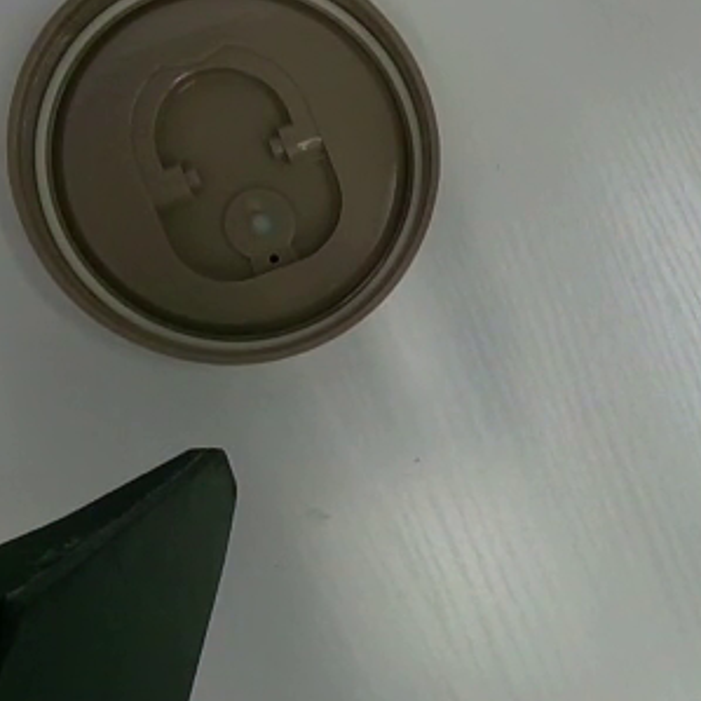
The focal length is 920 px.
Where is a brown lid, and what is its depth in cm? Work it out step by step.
Pixel: (226, 130)
Edges: (10, 152), (437, 152)
Size in pixels = 437 − 10 = 427 px
Actual size ≈ 11.6 cm
Depth = focal length × actual size ÷ size in pixels = 920 × 11.6 ÷ 427 = 25.0 cm
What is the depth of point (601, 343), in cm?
28.7
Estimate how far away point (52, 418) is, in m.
0.26
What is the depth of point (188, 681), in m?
0.13
